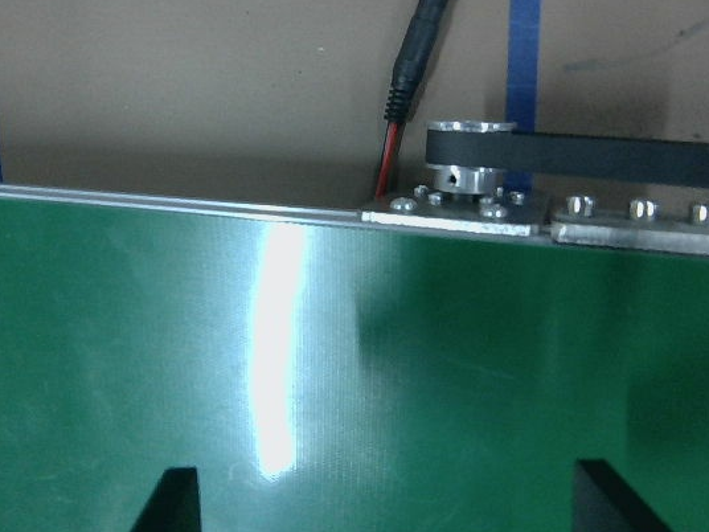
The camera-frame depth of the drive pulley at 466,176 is 185 mm.
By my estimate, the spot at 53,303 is 210 mm from the camera.
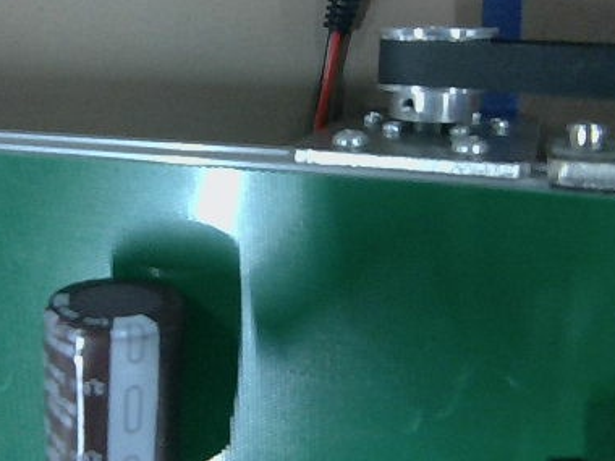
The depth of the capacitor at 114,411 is 159 mm.
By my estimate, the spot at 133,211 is 171 mm from the camera.
